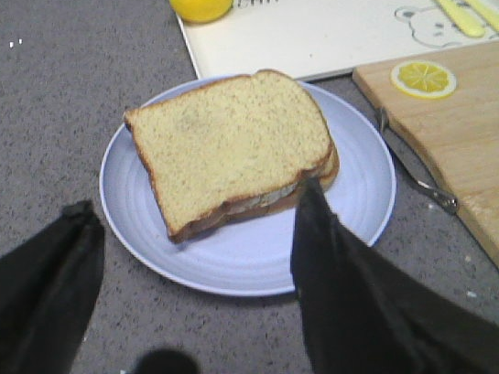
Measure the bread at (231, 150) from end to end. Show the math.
True size ≈ 13.7 cm
Endpoints: (150, 178), (324, 120)
Size in the image = √((324 - 150)² + (178 - 120)²) = 183 px
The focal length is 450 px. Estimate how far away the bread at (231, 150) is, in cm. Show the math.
Depth = focal length × true size / size in the image = 450 × 13.7 / 183 = 33.7 cm
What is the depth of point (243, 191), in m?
0.31
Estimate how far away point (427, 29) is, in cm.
51.1
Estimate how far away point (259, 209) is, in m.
0.33
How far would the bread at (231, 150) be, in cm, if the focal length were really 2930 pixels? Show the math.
Depth = focal length × true size / size in the image = 2930 × 13.7 / 183 = 219.3 cm
